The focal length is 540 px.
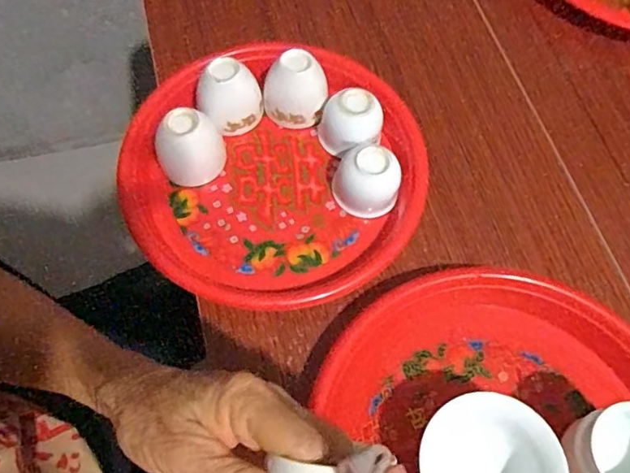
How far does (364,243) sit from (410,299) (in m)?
0.07

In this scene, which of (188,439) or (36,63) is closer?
(188,439)

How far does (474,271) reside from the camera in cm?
39.4

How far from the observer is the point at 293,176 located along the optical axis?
0.45m

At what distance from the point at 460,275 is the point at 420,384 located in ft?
0.27

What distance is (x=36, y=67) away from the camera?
2.996ft

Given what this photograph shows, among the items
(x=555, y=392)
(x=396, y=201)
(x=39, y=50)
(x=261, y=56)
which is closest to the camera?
(x=555, y=392)

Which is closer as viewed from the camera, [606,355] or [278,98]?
[606,355]

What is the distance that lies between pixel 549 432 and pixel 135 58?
887mm

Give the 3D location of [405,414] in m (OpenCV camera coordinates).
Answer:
(0.063, 0.124, 0.377)

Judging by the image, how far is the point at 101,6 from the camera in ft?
2.69

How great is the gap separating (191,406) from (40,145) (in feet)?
3.25

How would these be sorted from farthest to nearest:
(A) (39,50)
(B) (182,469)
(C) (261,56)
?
(A) (39,50) → (C) (261,56) → (B) (182,469)

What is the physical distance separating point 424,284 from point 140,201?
22.8 cm

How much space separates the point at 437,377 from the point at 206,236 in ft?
0.68

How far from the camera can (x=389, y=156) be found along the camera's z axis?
1.370ft

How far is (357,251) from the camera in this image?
42.7 centimetres

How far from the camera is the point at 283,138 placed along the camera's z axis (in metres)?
0.47

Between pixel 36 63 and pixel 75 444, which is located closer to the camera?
pixel 75 444

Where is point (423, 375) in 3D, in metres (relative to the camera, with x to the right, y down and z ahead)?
(0.077, 0.099, 0.389)

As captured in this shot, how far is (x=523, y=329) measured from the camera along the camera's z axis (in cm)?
40.4

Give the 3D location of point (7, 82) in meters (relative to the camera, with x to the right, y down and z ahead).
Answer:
(-0.540, -0.271, 0.927)

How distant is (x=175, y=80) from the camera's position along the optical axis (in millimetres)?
459
